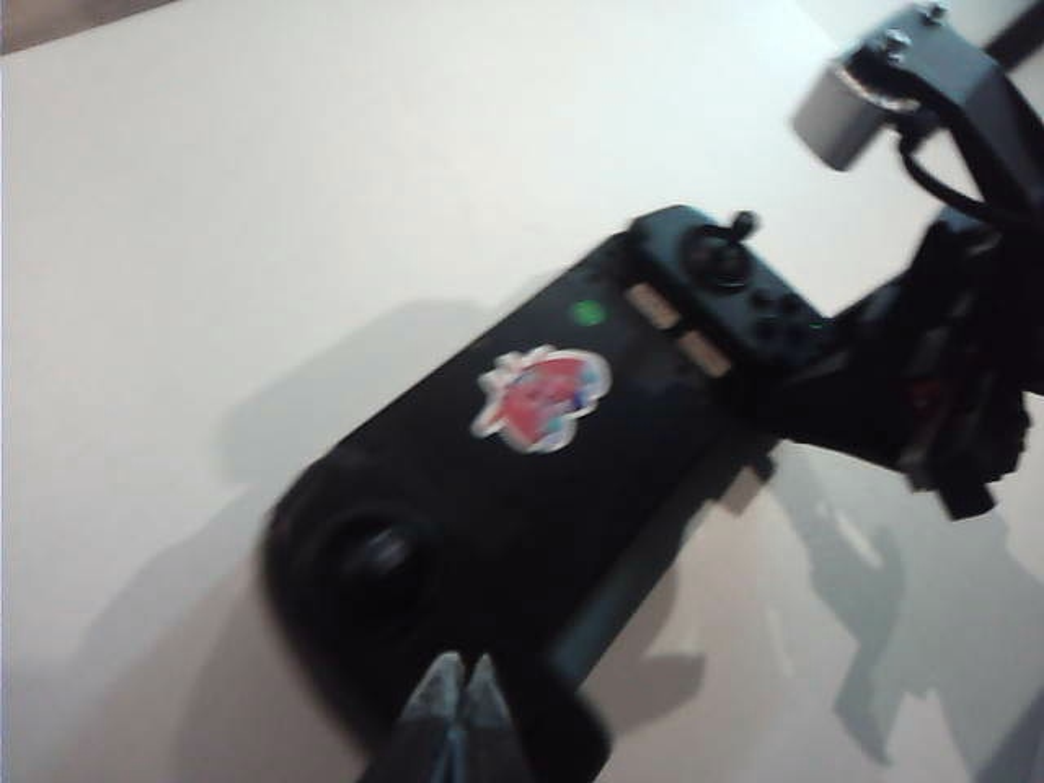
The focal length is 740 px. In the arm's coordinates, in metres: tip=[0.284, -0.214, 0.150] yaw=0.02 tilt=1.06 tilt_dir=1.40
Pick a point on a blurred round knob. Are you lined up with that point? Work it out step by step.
Blurred round knob: pixel (380, 557)
Where the gripper would land if lowered straight down: (343, 754)
Gap right in the image ~ -0.002 m
Gap up in the image ~ 0.041 m
Image right, in the arm's axes = (cos(yaw), sin(yaw)) = (cos(0.02), sin(0.02)) = (1.000, 0.020)
Image up, in the arm's axes = (-sin(yaw), cos(yaw)) = (-0.020, 1.000)
Move = gap right * image right + gap up * image up = -0.002 * (1.000, 0.020) + 0.041 * (-0.020, 1.000) = (-0.003, 0.041) m
Goal = tip + move = (0.284, -0.214) + (-0.003, 0.041) = (0.281, -0.173) m
Length of the move = sqrt((-0.003)**2 + 0.041**2) = 0.041 m
Lined up (within 0.02 m)? 0.041 >= 0.02, so no
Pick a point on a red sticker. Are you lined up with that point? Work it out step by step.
Red sticker: pixel (545, 395)
Where the gripper would land if lowered straight down: (343, 754)
Gap right in the image ~ 0.044 m
Gap up in the image ~ 0.102 m
Image right, in the arm's axes = (cos(yaw), sin(yaw)) = (cos(0.02), sin(0.02)) = (1.000, 0.020)
Image up, in the arm's axes = (-sin(yaw), cos(yaw)) = (-0.020, 1.000)
Move = gap right * image right + gap up * image up = 0.044 * (1.000, 0.020) + 0.102 * (-0.020, 1.000) = (0.042, 0.103) m
Goal = tip + move = (0.284, -0.214) + (0.042, 0.103) = (0.326, -0.111) m
Length of the move = sqrt(0.042**2 + 0.103**2) = 0.111 m
Lined up (within 0.02 m)? 0.111 >= 0.02, so no
